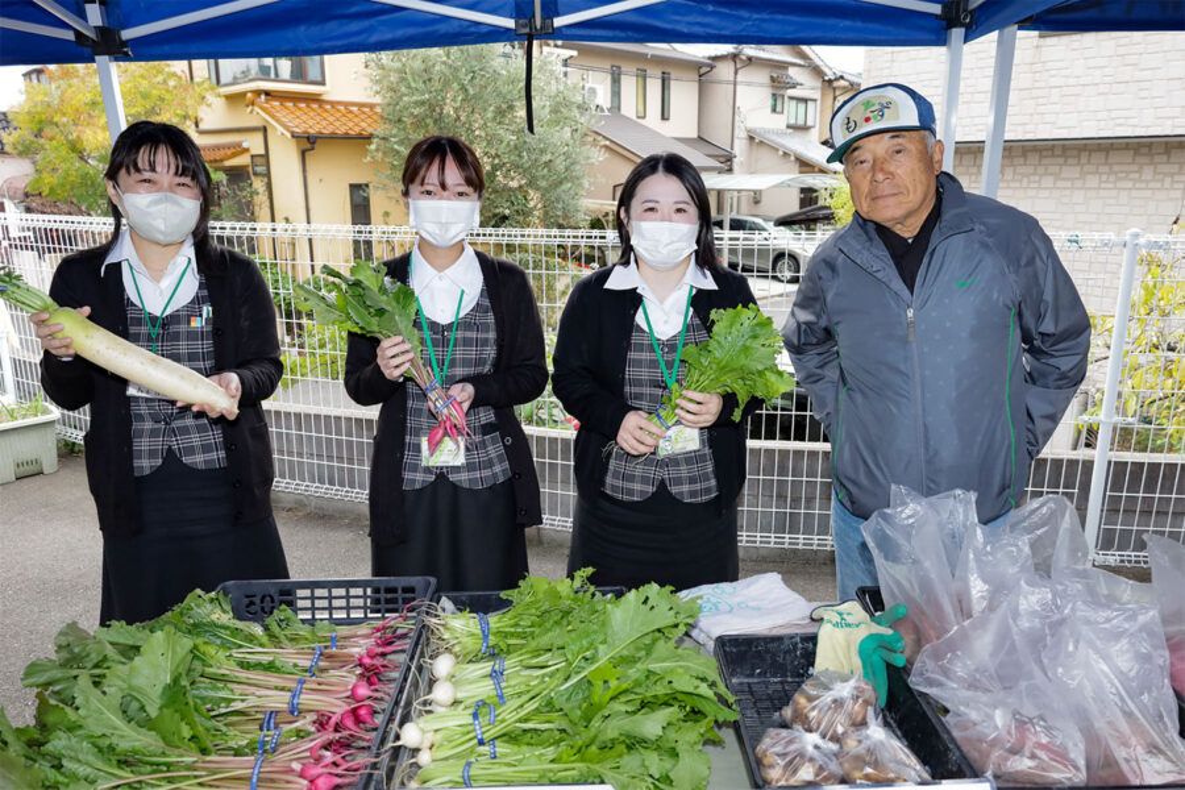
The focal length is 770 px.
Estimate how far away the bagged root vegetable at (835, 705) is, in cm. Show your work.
Endpoints: (782, 710), (876, 711)
Physical span ≈ 21.7 cm
Span in pixels = √((876 − 782)² + (711 − 710)²) = 94 px
Distance = focal length × physical span / span in pixels = 770 × 21.7 / 94 = 177.8 cm
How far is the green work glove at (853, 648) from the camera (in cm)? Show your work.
Endpoints: (881, 612), (881, 707)
Physical span ≈ 24.4 cm
Span in pixels = 707 − 612 = 95 px
Distance = focal length × physical span / span in pixels = 770 × 24.4 / 95 = 197.8 cm
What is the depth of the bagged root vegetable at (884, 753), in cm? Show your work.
Endpoints: (842, 774), (928, 773)
Physical span ≈ 18.7 cm
Span in pixels = √((928 − 842)² + (774 − 773)²) = 86 px
Distance = focal length × physical span / span in pixels = 770 × 18.7 / 86 = 167.4 cm
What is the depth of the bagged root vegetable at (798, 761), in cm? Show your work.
Endpoints: (755, 758), (838, 758)
Physical span ≈ 17.8 cm
Span in pixels = 838 − 755 = 83 px
Distance = focal length × physical span / span in pixels = 770 × 17.8 / 83 = 165.1 cm
